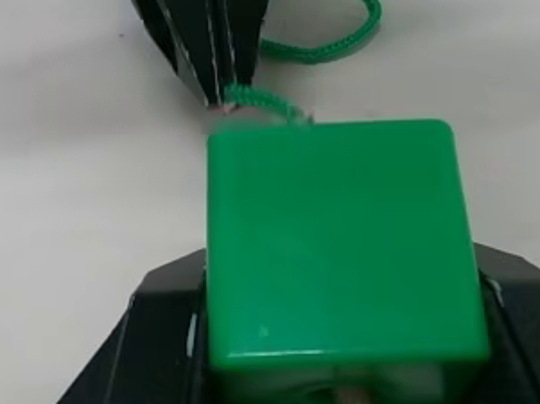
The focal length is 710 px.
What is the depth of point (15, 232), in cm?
10.8
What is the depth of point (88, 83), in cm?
12.7
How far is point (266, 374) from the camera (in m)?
0.070
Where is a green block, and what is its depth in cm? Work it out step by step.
Location: (339, 246)
Edges: (209, 280), (476, 270)
Span in pixels = sqrt((476 - 209)**2 + (280 - 270)**2) = 267 px
Physical span ~ 2.7 cm
Depth = focal length * physical span / span in pixels = 710 * 2.7 / 267 = 7.2 cm
